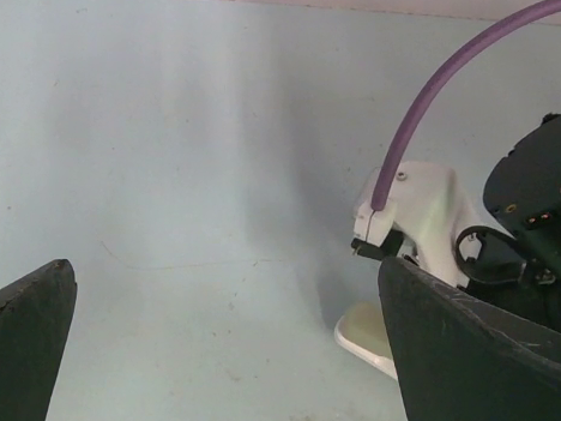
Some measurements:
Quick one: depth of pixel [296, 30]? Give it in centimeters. 67.0
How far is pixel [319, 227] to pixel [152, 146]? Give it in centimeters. 18.8
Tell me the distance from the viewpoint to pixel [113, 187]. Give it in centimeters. 48.4
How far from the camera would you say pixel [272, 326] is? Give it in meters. 0.439
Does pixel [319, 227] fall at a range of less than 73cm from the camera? yes
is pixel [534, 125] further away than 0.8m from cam no
